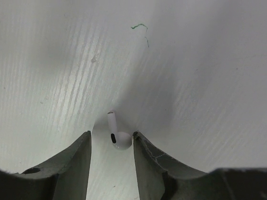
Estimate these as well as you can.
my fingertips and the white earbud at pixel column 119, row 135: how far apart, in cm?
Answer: About 0.6 cm straight-line.
